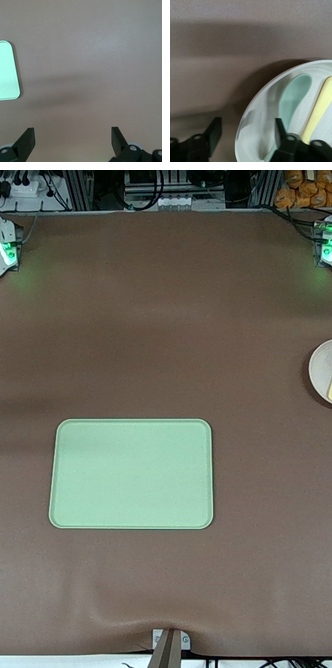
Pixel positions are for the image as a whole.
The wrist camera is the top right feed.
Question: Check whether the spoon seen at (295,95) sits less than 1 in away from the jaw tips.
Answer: no

